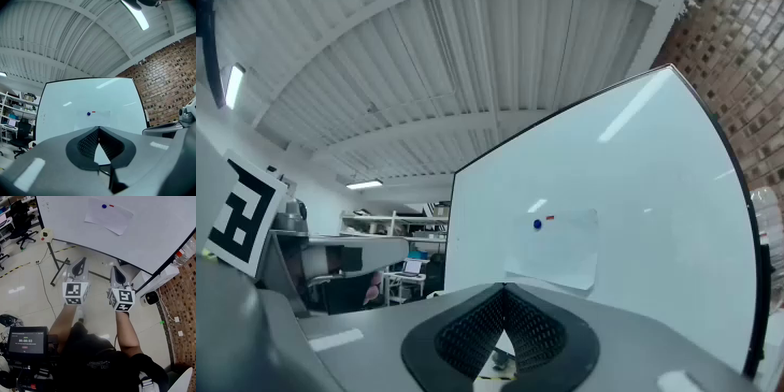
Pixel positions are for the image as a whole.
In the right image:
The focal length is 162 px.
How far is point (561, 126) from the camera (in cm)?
52.0
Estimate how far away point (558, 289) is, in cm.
40.4
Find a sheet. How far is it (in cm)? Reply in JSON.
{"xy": [567, 248], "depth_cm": 41.9}
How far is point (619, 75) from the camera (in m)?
1.196
